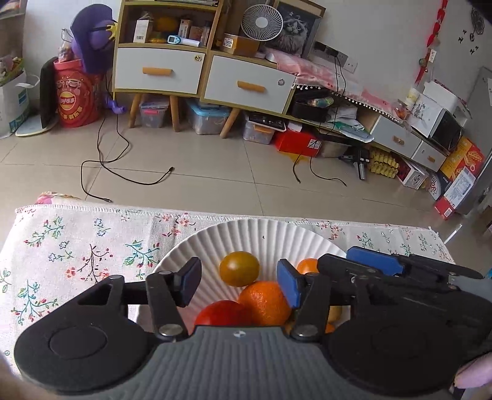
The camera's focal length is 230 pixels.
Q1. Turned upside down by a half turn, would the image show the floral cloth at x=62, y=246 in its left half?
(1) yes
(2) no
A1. 2

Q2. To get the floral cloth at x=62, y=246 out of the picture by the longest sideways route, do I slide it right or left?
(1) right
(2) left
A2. 1

